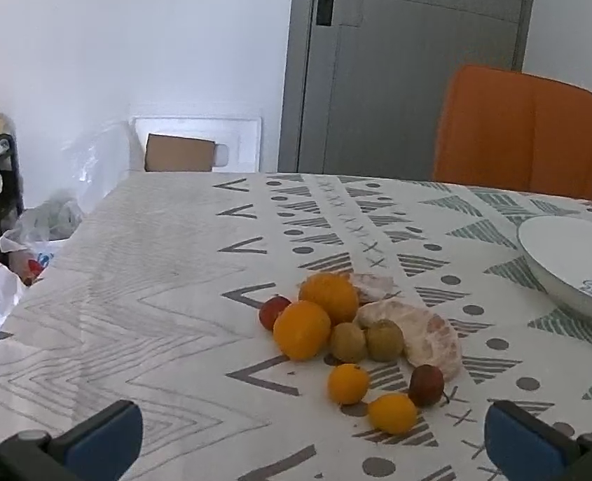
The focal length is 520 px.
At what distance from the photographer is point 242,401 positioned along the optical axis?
0.297m

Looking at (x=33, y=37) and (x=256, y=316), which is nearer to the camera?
(x=256, y=316)

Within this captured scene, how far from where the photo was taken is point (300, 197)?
606 mm

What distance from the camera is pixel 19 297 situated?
1.439 meters

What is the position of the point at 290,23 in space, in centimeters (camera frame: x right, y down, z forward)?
(-2.5, -75.8, 171.1)

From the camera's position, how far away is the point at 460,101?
0.895 m

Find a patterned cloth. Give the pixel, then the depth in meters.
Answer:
[182,304], 0.382 meters

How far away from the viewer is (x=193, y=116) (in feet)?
5.980

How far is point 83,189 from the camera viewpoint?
167.7 centimetres

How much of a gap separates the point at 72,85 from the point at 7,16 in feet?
1.285

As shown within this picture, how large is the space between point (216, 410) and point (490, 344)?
211mm

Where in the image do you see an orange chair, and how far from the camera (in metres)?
(532,136), 0.966 metres

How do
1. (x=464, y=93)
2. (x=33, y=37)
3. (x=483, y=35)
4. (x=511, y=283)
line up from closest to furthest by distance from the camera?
1. (x=511, y=283)
2. (x=464, y=93)
3. (x=33, y=37)
4. (x=483, y=35)

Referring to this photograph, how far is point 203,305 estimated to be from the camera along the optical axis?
38.4 centimetres

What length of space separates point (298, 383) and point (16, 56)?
73.11 inches

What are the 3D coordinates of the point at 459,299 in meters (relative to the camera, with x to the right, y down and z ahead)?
(0.139, 0.049, 0.429)

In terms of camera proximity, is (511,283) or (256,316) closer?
(256,316)

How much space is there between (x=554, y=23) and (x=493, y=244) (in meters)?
1.498

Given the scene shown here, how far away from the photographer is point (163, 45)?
1709mm
